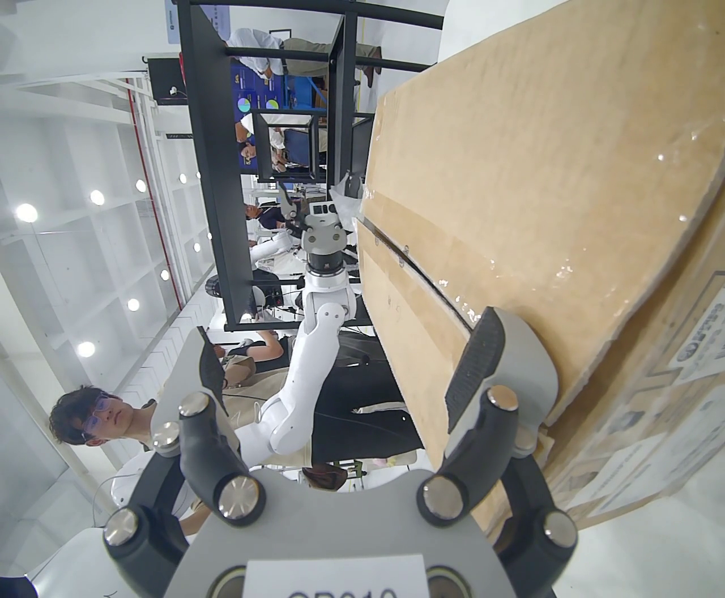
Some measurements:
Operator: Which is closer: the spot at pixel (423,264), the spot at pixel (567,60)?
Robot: the spot at pixel (567,60)
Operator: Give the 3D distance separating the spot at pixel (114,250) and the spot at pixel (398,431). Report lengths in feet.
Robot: 16.2 feet
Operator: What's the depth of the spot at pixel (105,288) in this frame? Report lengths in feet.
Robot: 12.4 feet
